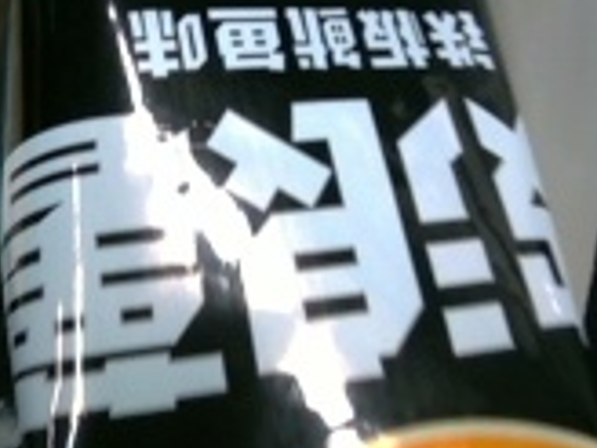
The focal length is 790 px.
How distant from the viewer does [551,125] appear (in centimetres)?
18.4

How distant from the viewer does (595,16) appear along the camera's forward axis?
17.0 centimetres

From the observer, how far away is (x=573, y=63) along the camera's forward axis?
0.18m

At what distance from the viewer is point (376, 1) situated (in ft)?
0.22

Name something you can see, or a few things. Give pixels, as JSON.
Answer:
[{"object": "black snack bag", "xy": [263, 300]}]
